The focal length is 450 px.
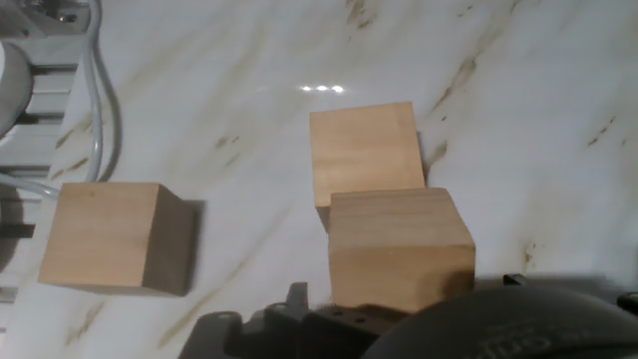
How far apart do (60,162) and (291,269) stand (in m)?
0.20

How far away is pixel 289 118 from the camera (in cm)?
32.9

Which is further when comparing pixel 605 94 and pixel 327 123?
pixel 605 94

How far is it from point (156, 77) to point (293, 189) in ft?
0.49

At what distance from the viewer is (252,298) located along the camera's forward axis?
285 mm

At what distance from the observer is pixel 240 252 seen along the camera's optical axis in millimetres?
297

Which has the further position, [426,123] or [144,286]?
[426,123]

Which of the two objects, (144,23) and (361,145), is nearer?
(361,145)

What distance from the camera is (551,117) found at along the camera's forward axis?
1.007ft

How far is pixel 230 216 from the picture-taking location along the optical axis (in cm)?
30.7

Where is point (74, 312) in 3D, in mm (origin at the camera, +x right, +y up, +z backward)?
(-164, -85, -295)

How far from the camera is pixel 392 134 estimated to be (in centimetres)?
25.2

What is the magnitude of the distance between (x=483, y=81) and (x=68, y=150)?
0.31 m

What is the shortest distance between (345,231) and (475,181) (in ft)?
0.44

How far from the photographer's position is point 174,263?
0.912 feet

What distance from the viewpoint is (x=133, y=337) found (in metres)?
0.28

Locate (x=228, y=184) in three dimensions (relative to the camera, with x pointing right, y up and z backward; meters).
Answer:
(-0.068, -0.003, -0.315)

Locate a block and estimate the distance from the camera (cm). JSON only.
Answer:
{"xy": [396, 248], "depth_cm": 18.3}
